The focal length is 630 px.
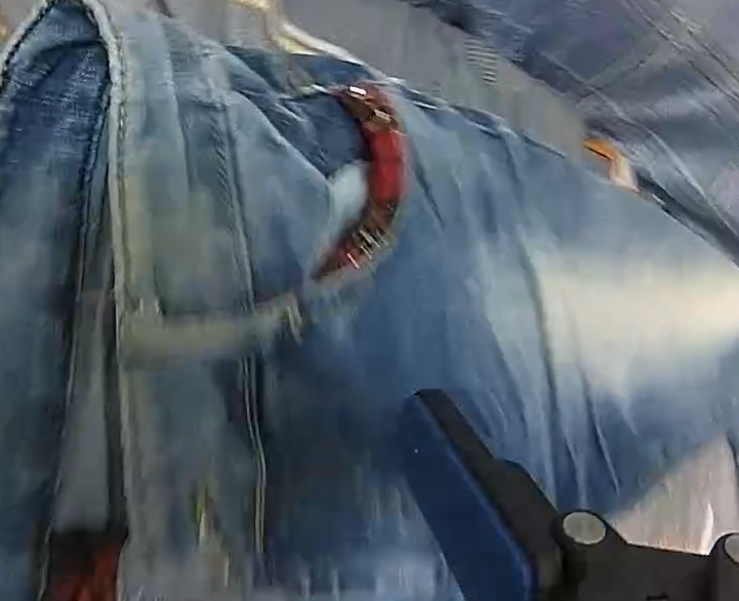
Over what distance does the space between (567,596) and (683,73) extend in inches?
16.82

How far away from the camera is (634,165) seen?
1.524 feet

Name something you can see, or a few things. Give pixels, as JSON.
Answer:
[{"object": "faded light-blue denim pants", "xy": [202, 332]}]

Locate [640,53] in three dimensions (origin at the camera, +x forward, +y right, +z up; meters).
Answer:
(0.385, 0.199, 0.157)

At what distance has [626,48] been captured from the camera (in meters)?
0.383

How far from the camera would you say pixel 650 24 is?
36.8 cm

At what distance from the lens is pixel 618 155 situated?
451mm

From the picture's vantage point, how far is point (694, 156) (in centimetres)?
45.1

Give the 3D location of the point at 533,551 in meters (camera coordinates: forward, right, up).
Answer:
(0.082, 0.025, -0.035)

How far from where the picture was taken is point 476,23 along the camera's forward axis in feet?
1.225

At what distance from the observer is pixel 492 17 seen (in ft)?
1.209

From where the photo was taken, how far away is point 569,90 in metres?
0.415
